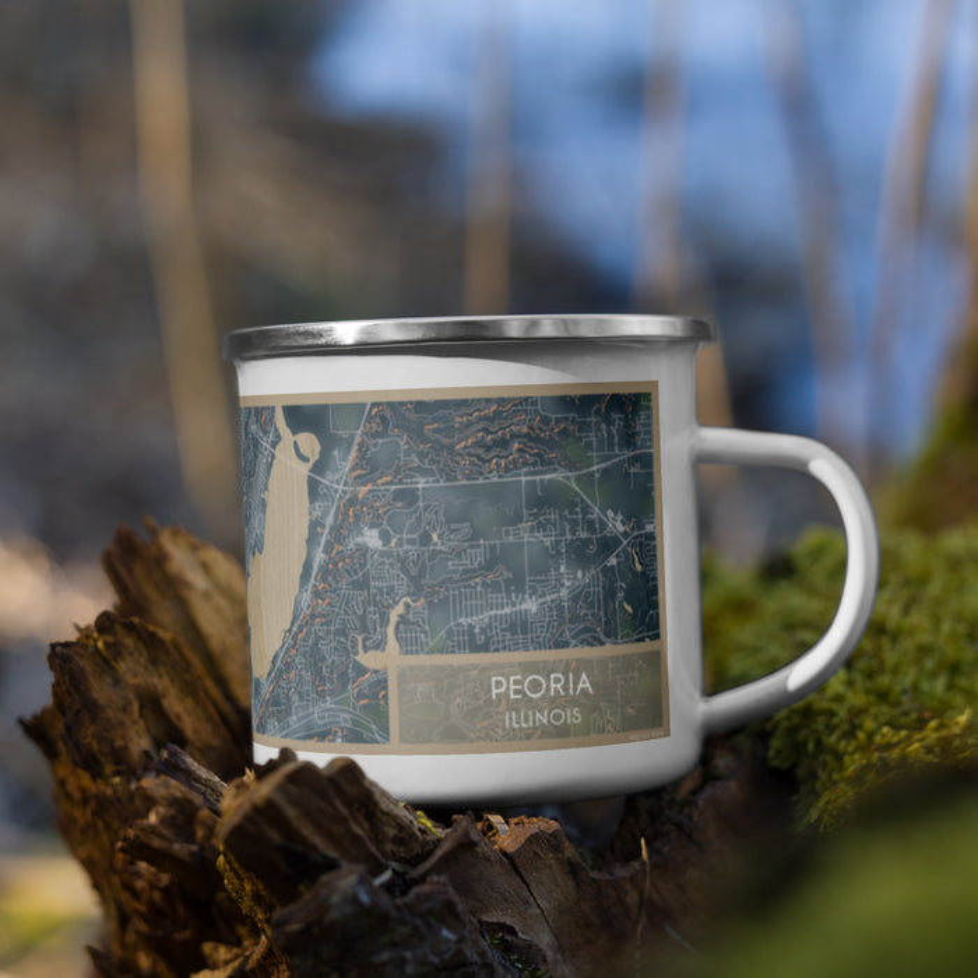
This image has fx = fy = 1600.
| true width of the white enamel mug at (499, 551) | 8.5 centimeters |
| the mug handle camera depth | 29.0 centimeters |
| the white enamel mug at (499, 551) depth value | 27.0 centimeters |
